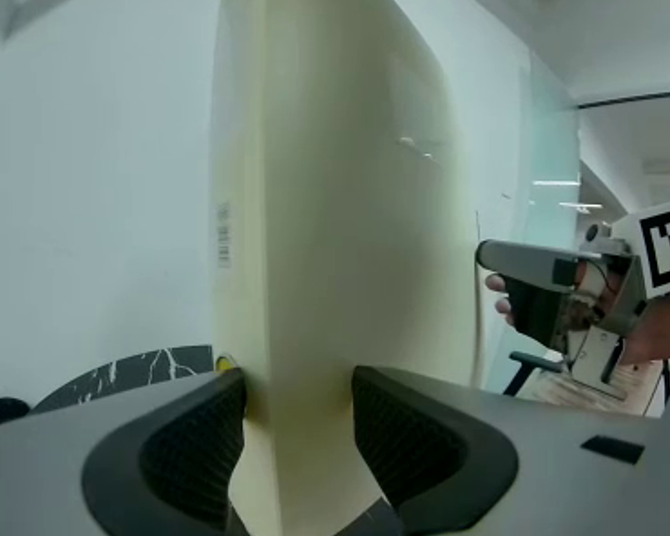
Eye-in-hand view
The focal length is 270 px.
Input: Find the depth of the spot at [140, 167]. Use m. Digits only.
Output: 0.699
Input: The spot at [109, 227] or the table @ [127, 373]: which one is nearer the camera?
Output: table @ [127, 373]
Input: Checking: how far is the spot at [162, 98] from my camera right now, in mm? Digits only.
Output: 681
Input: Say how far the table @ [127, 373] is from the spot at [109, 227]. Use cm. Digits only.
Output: 48.2
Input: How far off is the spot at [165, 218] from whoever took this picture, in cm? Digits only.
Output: 76.4
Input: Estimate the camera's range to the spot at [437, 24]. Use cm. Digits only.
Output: 105.9
